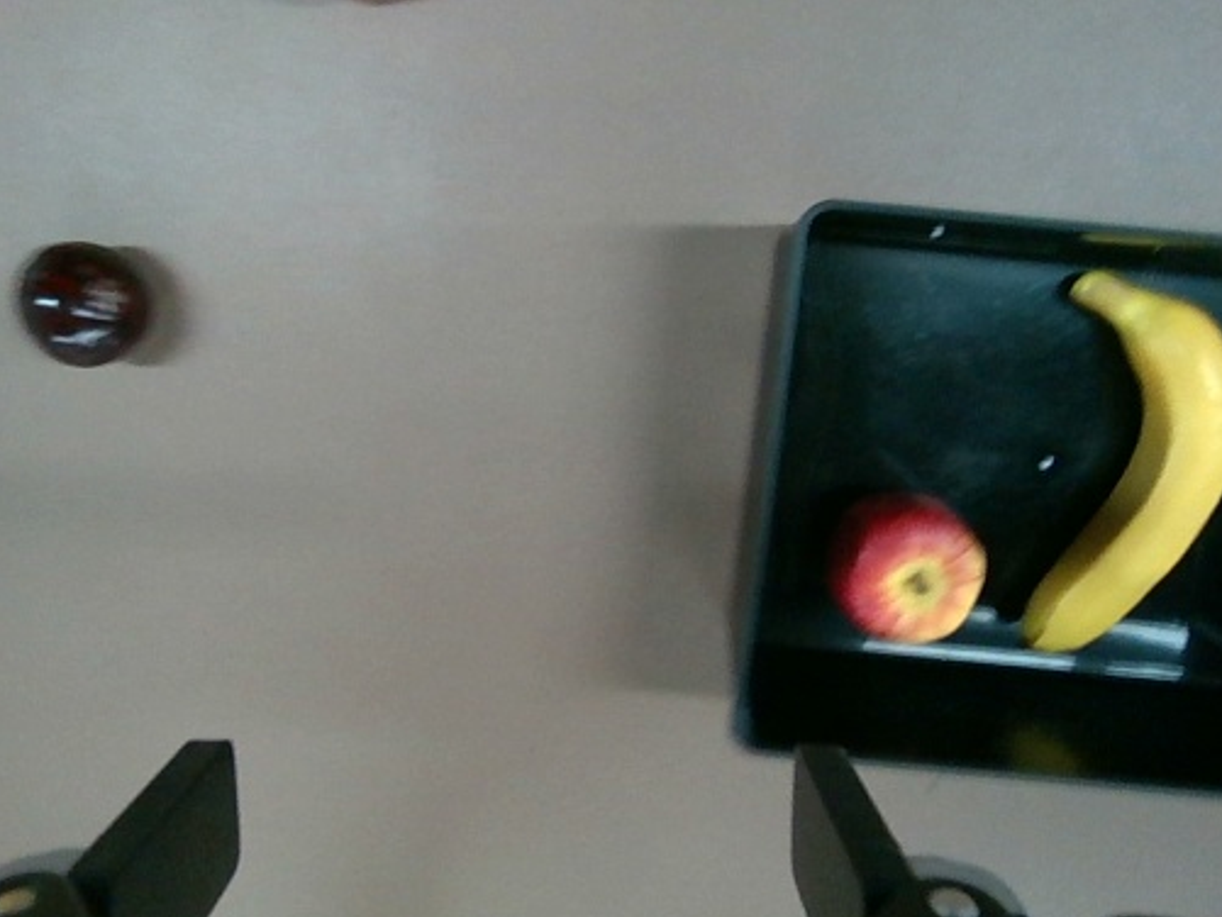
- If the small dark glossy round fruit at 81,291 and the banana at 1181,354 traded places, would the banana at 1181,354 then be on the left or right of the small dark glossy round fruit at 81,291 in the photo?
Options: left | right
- left
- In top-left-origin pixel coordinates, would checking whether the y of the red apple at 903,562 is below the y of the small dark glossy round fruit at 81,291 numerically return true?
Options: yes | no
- no
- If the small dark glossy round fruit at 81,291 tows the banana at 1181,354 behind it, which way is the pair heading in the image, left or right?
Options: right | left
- left
